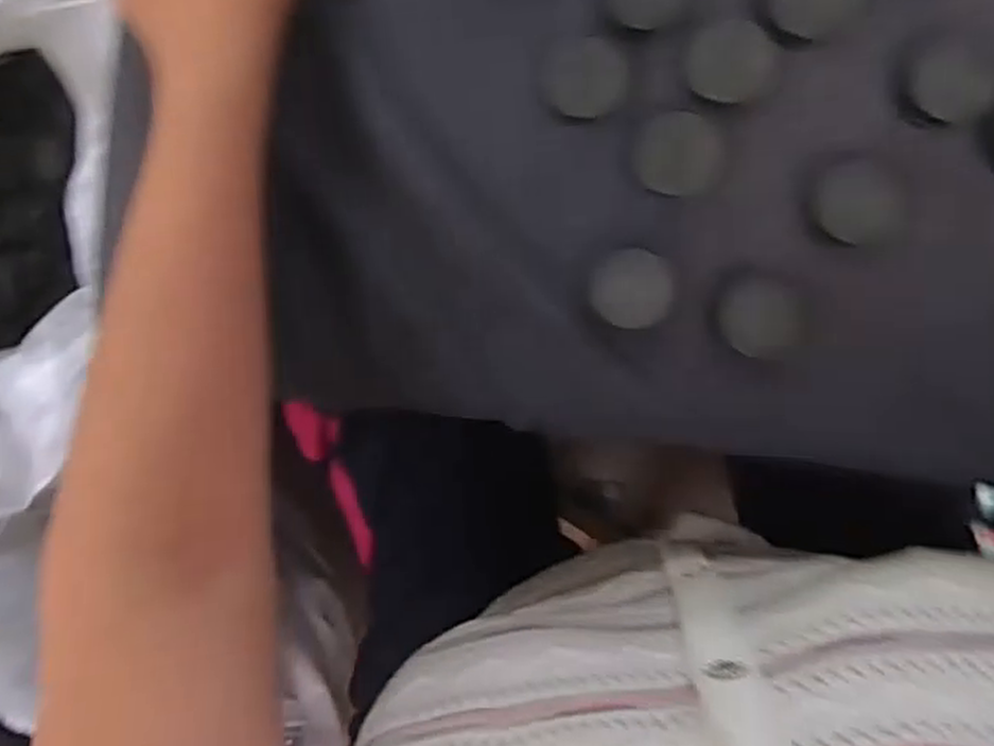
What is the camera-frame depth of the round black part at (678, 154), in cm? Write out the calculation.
Edges: (633, 154), (724, 154)
True size across the line of sight ≈ 3.8 cm
Size in pixels = 724 − 633 = 91 px
Focal length ≈ 820 px
Depth = focal length × true size / size in pixels = 820 × 3.8 / 91 = 34.2 cm
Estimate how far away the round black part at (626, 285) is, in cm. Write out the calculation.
Edges: (587, 289), (675, 289)
True size across the line of sight ≈ 3.7 cm
Size in pixels = 675 − 587 = 88 px
Depth = focal length × true size / size in pixels = 820 × 3.7 / 88 = 34.5 cm
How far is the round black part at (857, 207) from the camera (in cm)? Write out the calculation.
Edges: (806, 201), (907, 201)
True size across the line of sight ≈ 4.1 cm
Size in pixels = 907 − 806 = 101 px
Depth = focal length × true size / size in pixels = 820 × 4.1 / 101 = 33.3 cm
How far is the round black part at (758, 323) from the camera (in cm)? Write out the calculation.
Edges: (715, 318), (802, 318)
True size across the line of sight ≈ 3.6 cm
Size in pixels = 802 − 715 = 87 px
Depth = focal length × true size / size in pixels = 820 × 3.6 / 87 = 33.9 cm
